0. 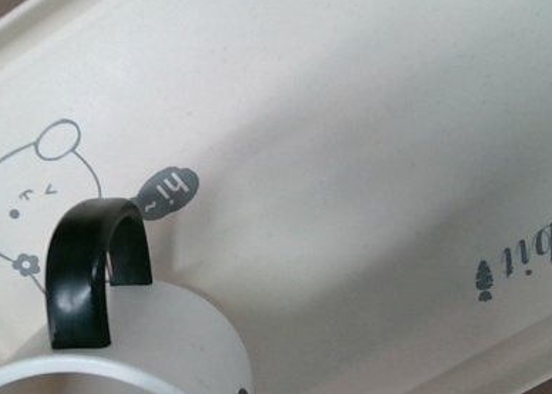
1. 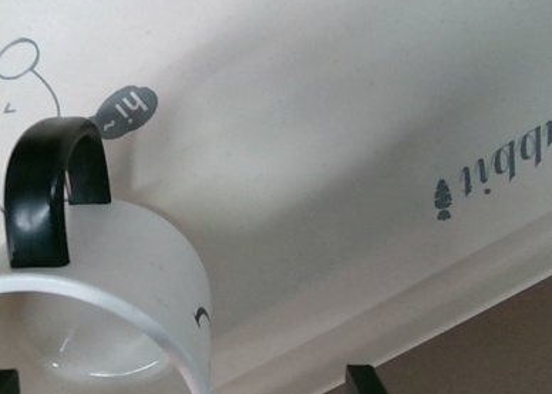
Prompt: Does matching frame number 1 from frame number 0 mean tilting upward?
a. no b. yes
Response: a

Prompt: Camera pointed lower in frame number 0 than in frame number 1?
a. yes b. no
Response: b

